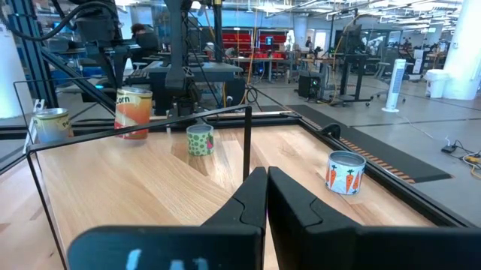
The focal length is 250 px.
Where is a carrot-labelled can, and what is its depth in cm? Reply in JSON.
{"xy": [346, 163], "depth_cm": 43.6}
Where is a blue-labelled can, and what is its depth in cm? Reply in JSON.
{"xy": [50, 118], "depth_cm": 53.9}
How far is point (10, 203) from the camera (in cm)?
39.2
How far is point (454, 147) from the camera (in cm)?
278.3
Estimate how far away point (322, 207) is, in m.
0.069
